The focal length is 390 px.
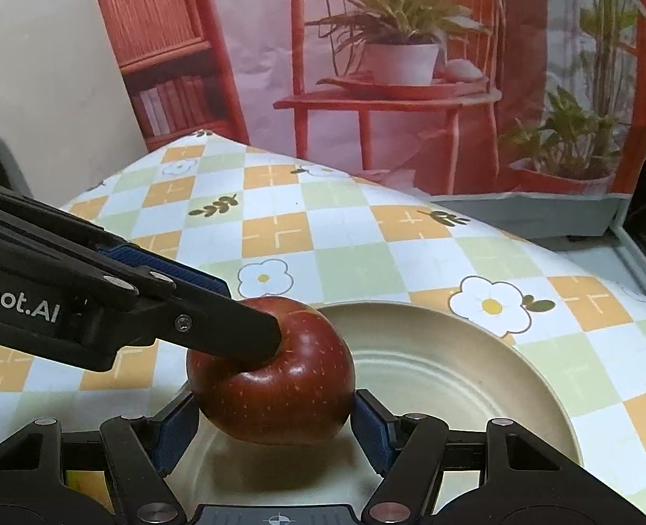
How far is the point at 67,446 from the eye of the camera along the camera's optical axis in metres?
0.073

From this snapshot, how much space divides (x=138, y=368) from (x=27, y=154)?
1.197 meters

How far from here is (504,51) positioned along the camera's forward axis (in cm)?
66.0

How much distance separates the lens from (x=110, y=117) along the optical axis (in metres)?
0.965

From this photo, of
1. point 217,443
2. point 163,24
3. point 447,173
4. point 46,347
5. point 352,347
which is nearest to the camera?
point 46,347

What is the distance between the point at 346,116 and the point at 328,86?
7.1 centimetres

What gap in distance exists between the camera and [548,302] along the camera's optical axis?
0.241m

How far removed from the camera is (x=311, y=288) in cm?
26.9

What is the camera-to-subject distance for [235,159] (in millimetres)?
450

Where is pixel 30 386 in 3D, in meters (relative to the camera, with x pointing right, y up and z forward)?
(-0.207, -0.085, 0.215)

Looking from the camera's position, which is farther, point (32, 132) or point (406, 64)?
point (32, 132)

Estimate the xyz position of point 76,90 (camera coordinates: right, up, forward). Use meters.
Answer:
(-0.679, 0.519, 0.894)

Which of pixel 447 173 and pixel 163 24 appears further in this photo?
pixel 447 173

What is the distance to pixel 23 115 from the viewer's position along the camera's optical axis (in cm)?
89.4

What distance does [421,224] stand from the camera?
32.1cm

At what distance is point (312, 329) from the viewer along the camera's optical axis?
0.428ft

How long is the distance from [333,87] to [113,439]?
74.4 cm

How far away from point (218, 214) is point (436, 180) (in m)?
0.620

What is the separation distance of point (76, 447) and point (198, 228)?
0.282 m

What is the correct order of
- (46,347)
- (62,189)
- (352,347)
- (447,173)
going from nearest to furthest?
(46,347), (352,347), (447,173), (62,189)

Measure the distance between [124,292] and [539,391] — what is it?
0.594 ft

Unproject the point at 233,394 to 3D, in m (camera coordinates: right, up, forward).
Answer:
(-0.028, -0.041, 0.116)

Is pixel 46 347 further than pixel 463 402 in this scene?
No
